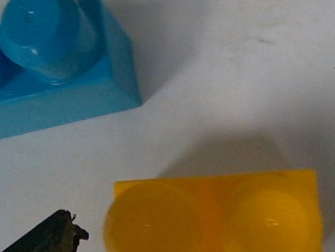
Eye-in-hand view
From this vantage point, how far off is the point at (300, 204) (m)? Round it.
0.10 m
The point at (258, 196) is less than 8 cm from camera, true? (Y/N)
N
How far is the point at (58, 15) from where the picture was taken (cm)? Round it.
13 cm
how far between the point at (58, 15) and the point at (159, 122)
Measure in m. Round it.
0.06 m
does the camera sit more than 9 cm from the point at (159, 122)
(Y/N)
Y
